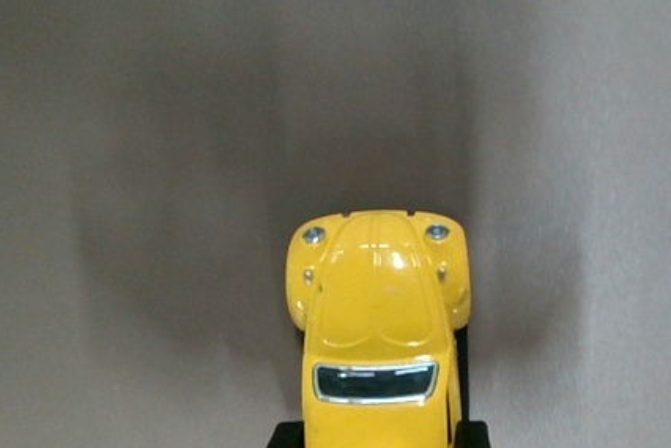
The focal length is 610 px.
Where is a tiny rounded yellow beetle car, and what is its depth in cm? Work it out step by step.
Position in the image: (377, 384)
Edges: (303, 405), (460, 394)
Size in the image = √((460 − 303)² + (405 − 394)²) = 157 px
Real size ≈ 3.7 cm
Distance = focal length × real size / size in the image = 610 × 3.7 / 157 = 14.4 cm
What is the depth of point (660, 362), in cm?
16.9
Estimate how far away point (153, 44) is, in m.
0.16
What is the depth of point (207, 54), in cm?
16.1
